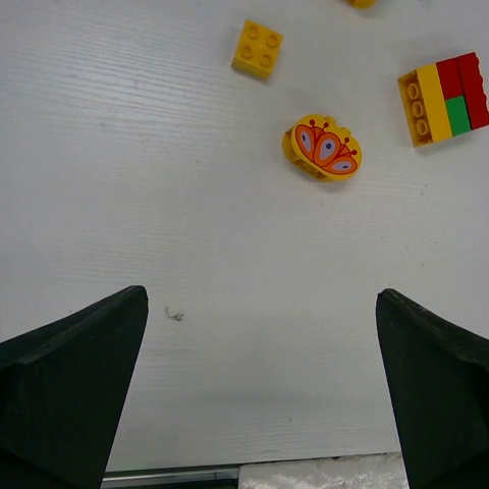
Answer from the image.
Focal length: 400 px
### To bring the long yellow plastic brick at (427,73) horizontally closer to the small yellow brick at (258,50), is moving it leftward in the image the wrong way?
no

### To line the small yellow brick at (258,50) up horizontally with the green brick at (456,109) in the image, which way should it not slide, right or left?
left

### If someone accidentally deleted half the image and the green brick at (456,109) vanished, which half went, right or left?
right

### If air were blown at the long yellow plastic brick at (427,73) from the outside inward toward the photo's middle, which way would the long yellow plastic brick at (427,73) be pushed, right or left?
left

